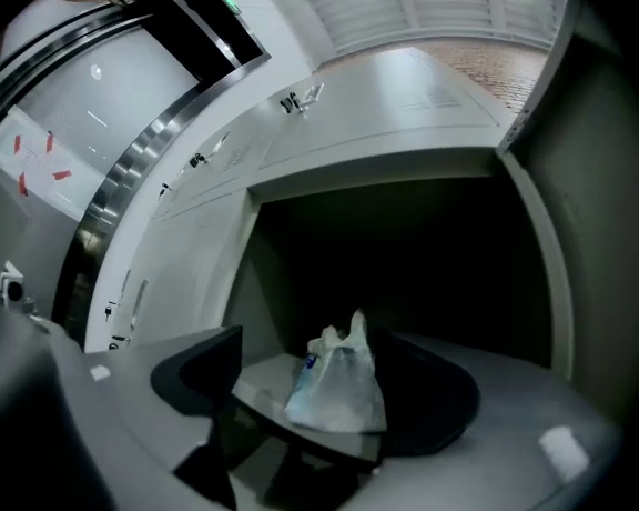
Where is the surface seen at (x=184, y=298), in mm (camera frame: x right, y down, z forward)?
(-147, 48, 150)

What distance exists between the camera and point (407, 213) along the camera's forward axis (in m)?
0.167

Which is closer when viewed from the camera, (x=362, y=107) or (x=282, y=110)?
(x=362, y=107)

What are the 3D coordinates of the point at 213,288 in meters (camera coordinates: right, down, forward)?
(-0.103, 0.033, 0.145)

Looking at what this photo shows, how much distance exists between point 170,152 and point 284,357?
871 millimetres

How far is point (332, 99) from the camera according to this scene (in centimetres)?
20.0

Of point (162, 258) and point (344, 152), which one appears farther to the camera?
point (162, 258)

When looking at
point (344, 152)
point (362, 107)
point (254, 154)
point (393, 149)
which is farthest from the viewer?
point (254, 154)

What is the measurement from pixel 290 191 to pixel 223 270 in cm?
10.7

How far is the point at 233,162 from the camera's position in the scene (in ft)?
0.793

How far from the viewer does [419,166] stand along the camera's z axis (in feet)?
0.374

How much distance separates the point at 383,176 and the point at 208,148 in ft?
1.947

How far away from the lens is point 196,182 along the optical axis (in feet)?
0.987

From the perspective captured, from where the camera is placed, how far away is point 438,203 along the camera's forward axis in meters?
0.141

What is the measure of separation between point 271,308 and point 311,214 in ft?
0.445

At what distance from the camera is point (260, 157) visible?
203 millimetres

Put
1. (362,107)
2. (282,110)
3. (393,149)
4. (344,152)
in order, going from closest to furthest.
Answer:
(393,149), (344,152), (362,107), (282,110)

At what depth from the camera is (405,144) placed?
0.112 meters

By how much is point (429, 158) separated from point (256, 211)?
0.592 feet

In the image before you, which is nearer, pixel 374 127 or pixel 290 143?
pixel 374 127

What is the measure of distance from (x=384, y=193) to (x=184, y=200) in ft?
1.266

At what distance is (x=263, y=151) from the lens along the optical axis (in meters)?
0.207

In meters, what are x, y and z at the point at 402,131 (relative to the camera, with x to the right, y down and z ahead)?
(0.074, -0.108, 0.119)
